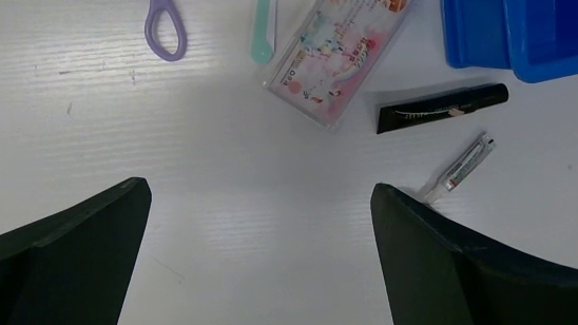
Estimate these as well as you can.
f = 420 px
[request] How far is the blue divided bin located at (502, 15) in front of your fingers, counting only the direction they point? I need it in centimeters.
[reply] 12.5 cm
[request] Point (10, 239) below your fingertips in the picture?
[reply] yes
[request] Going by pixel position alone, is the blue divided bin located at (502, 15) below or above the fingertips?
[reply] above
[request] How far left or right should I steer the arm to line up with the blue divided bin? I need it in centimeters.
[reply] 13.6 cm to the right
